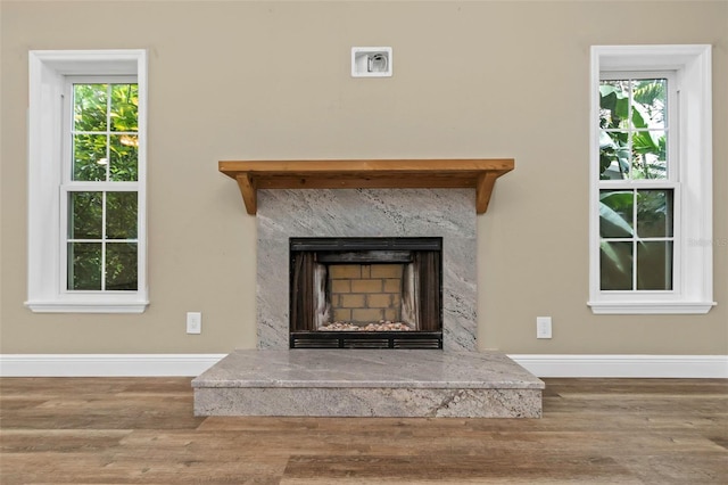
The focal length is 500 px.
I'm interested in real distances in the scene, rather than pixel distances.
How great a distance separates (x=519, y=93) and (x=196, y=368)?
2526 mm

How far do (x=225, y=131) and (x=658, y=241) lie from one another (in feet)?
8.98

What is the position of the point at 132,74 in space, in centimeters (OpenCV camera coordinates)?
(-146, -106, 316)

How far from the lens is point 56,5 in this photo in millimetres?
3027

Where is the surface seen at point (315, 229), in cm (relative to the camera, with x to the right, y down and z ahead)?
(-29, -8, 301)

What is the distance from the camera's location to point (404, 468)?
1.73 meters

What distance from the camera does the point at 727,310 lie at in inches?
117

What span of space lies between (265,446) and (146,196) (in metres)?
1.78

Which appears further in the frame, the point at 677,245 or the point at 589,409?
the point at 677,245

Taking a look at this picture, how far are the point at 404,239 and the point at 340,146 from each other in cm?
67

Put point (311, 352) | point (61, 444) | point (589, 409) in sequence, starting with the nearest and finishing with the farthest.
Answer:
1. point (61, 444)
2. point (589, 409)
3. point (311, 352)

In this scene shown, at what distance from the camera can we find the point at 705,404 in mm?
2438

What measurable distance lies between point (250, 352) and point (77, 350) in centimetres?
108

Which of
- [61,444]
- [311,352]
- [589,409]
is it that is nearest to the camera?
[61,444]

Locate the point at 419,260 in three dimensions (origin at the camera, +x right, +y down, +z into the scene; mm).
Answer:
(335, 107, 3047)

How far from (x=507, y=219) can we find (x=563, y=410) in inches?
44.5

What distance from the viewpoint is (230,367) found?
2531 millimetres

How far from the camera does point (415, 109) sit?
9.80 ft

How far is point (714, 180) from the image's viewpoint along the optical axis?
2.96 meters

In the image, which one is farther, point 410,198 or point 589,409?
point 410,198

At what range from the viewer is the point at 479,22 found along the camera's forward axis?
2.99m

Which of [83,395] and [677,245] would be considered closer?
[83,395]

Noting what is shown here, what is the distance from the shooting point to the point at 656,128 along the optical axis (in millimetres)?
3148
